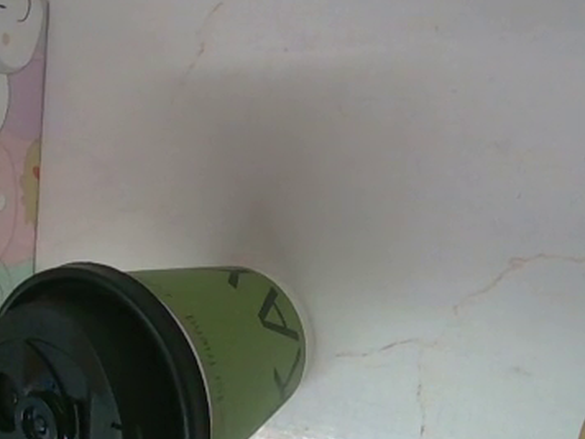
Guess how far the takeout coffee located at column 217, row 346 is from the lens. Use mm. Return JSON. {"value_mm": 203}
The surface at column 362, row 355 further away than the surface at column 82, row 293? Return JSON. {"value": true}
Say which is nearer to the lens: the surface at column 362, row 423 or the surface at column 22, row 46. Return JSON. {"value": "surface at column 362, row 423"}
From the viewpoint of this shot, is the surface at column 273, row 132 under 160 millimeters away? Return JSON. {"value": false}
